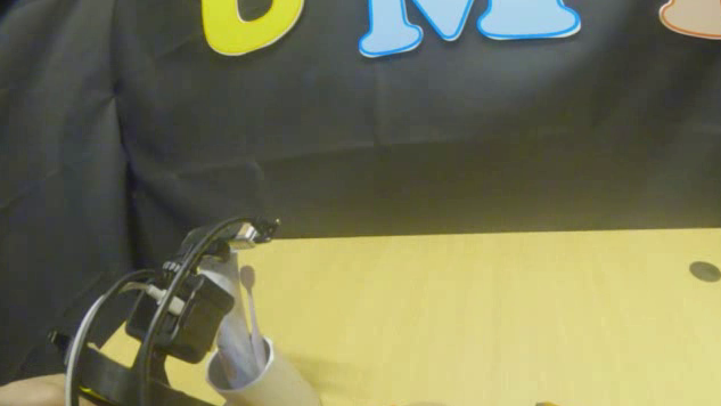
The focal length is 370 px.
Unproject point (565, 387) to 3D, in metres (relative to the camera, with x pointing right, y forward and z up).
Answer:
(0.183, 0.261, -0.195)

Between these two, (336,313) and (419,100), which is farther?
(419,100)

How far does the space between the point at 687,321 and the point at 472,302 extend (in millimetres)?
280

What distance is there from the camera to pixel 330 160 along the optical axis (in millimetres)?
724

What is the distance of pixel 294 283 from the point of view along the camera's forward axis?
0.578m

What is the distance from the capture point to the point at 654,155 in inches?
17.43

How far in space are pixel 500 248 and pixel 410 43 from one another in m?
0.423

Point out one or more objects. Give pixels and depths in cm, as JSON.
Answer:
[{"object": "cup", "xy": [271, 391], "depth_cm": 26.0}]

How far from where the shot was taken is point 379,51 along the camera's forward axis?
1.990 ft

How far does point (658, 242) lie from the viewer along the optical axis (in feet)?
1.472

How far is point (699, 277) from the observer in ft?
1.094

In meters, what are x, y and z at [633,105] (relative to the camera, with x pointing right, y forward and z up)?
(0.396, 0.428, 0.191)

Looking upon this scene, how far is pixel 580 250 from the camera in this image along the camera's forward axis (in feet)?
1.602

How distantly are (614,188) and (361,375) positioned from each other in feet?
1.656

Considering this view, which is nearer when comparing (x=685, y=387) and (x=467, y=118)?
(x=685, y=387)

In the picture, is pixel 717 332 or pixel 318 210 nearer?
pixel 717 332

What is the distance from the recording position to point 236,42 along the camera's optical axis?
736 millimetres

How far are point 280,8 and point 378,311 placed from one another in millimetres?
696
